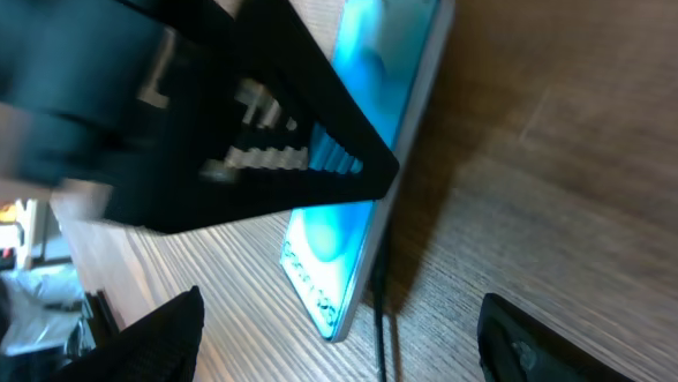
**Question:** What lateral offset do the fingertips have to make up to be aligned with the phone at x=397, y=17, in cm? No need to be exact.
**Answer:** 2 right

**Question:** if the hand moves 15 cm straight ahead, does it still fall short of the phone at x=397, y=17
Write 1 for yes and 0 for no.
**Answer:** 0

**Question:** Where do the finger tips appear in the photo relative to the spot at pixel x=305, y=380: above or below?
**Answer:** above

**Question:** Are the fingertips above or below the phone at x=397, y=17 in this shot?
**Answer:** below

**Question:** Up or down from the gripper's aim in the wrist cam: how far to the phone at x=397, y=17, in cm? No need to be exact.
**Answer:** 7 up

